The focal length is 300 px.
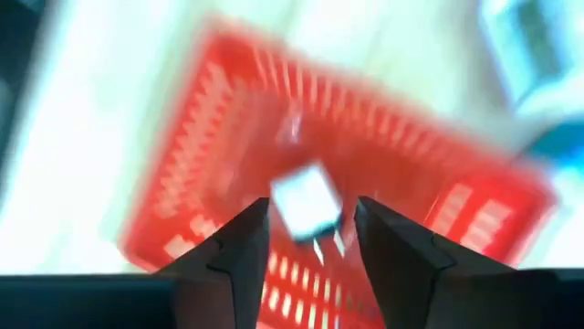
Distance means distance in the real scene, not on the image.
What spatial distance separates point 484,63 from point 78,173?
0.907 ft

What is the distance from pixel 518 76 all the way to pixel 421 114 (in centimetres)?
5.2

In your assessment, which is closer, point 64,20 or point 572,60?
point 572,60

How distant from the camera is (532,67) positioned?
158mm

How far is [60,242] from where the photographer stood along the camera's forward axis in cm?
21.9

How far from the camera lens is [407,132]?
18.0cm

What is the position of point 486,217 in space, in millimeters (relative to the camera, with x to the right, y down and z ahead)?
(119, 34, 178)

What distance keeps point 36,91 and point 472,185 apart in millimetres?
297

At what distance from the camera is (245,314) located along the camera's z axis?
2.76 inches

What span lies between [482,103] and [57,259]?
0.31 meters

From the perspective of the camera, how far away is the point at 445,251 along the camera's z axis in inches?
2.55

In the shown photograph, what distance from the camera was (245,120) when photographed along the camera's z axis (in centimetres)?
18.7

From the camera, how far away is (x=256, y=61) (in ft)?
0.61

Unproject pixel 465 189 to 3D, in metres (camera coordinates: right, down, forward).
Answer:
(0.105, 0.017, 0.177)

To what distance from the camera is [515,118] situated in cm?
17.3

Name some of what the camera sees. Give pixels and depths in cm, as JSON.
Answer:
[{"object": "small white block", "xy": [305, 203], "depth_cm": 16.2}]
